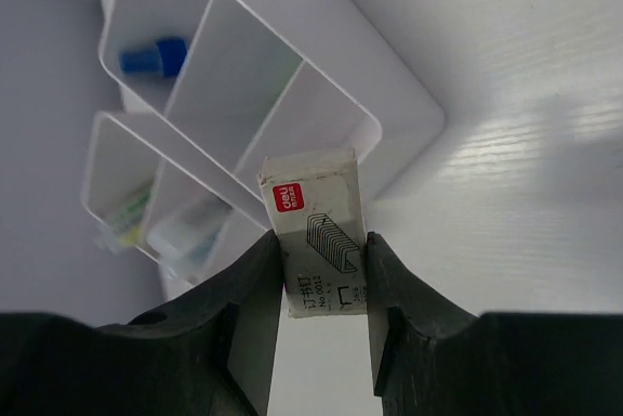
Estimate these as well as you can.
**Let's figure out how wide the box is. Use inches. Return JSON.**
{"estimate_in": 1.0}

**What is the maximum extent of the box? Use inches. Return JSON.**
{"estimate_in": 2.1}

